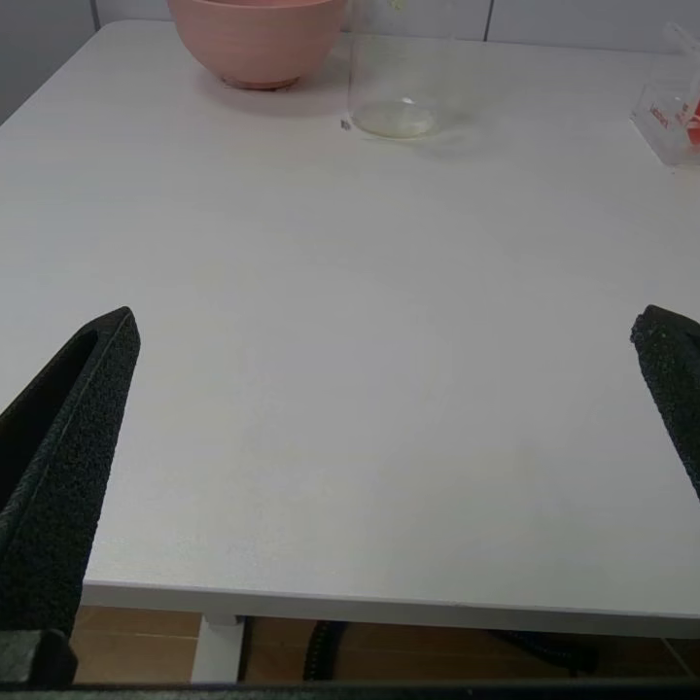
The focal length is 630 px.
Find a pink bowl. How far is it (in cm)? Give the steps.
Position in the image: (257, 38)
Edges: (184, 45), (334, 45)
Apparent span = 334 - 184 = 150 px
Real span ≈ 11.8 cm
Depth = focal length × real span / apparent span = 630 × 11.8 / 150 = 49.6 cm
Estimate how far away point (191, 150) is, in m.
0.431
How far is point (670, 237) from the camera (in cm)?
38.1
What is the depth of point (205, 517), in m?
0.238
